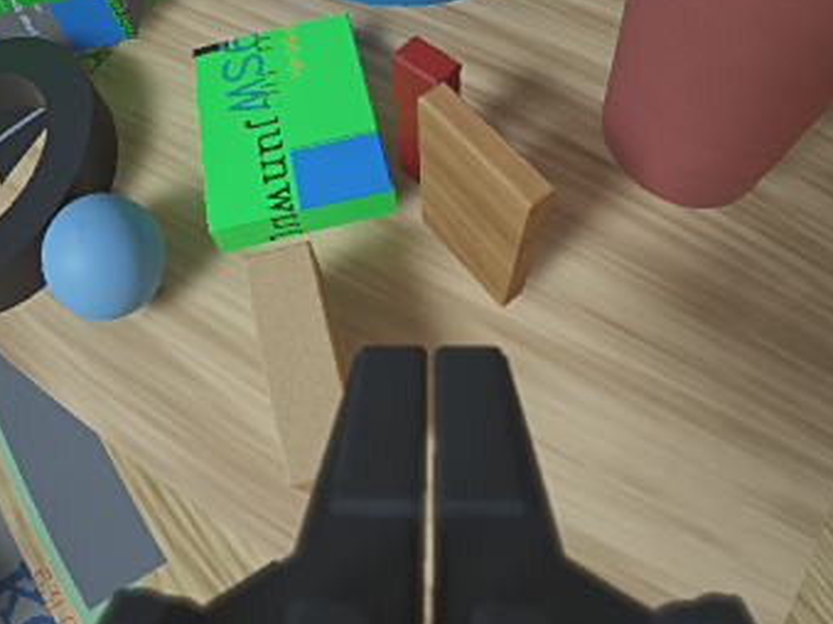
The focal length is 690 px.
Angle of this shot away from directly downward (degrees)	19
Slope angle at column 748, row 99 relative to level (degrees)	86
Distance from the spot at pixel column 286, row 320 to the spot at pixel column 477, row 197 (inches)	2
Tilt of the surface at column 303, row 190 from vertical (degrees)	90
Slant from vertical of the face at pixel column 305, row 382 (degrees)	90
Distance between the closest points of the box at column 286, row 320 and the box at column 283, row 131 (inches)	1
